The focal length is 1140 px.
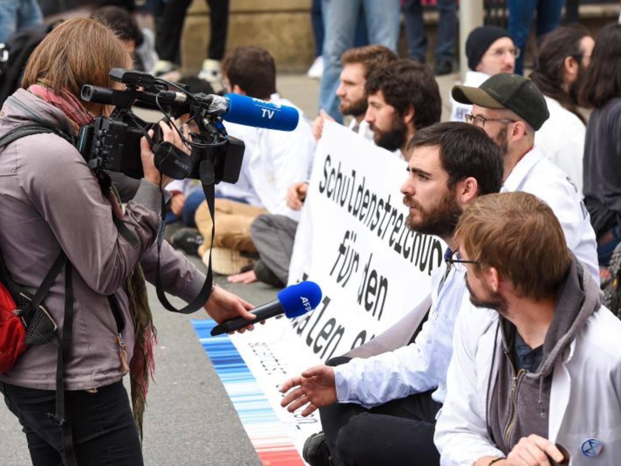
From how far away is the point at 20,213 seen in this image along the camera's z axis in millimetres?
2893

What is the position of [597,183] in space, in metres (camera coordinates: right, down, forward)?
(1.52, -0.26, 6.05)

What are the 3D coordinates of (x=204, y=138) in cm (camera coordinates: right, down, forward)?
(-28, -25, 302)

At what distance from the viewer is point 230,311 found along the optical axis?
356cm

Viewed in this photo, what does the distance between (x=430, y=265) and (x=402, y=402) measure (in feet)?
2.67

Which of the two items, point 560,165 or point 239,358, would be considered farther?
point 560,165

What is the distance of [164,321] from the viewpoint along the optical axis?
6.31 m

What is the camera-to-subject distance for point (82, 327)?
2.96 m

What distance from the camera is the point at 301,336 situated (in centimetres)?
525

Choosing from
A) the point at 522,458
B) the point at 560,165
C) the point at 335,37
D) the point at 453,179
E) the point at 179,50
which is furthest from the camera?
the point at 179,50

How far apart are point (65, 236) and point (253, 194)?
14.8ft

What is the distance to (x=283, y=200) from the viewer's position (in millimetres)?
6844

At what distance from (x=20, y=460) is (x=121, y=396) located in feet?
5.56

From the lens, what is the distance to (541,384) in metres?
2.89

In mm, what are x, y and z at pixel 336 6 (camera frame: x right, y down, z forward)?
(200, -1720, 8688)

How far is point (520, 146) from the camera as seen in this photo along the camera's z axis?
15.3 ft

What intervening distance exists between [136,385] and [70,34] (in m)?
1.04

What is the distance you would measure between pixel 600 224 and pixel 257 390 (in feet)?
7.16

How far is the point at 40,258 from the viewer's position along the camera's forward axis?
293cm

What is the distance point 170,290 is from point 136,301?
0.80 feet

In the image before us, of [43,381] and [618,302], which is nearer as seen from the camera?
[43,381]

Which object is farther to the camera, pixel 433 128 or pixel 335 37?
pixel 335 37

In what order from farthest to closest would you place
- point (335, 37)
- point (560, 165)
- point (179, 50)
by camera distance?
point (179, 50) > point (335, 37) > point (560, 165)
